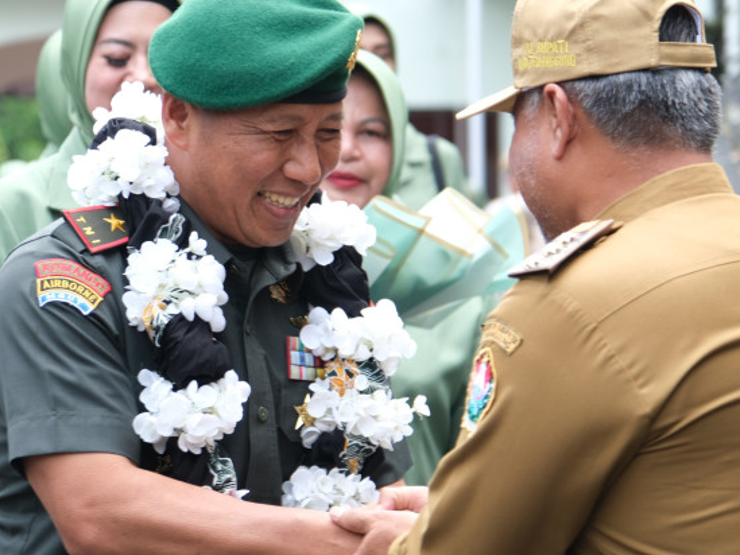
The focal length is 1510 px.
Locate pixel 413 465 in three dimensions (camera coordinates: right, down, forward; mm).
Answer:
(95, 414, 3331)

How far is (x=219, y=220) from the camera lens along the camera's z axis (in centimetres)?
275

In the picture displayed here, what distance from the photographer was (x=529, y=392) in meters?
2.11

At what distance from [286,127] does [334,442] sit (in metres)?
0.60

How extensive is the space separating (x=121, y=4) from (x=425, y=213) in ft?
3.12

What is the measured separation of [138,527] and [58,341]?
1.08ft

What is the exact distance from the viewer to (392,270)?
3.75 meters

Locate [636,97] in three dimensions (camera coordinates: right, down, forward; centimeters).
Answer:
(41, -28, 233)

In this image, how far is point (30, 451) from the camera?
2.39 meters

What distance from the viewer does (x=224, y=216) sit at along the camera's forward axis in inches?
108

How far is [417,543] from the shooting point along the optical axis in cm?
225

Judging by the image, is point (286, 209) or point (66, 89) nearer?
point (286, 209)

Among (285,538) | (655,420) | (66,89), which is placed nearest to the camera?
(655,420)

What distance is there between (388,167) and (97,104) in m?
1.13

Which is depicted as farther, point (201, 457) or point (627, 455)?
point (201, 457)

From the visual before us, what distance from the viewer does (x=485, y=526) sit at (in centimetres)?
215

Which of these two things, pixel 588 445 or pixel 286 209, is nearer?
pixel 588 445

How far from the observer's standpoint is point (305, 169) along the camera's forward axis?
2685mm

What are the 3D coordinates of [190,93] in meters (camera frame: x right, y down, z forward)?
(-0.31, -0.32, 2.58)

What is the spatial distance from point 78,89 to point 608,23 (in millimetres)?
1933

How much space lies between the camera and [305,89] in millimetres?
2581

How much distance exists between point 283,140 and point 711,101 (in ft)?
2.44

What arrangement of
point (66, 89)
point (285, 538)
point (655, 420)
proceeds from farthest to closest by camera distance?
point (66, 89) > point (285, 538) > point (655, 420)
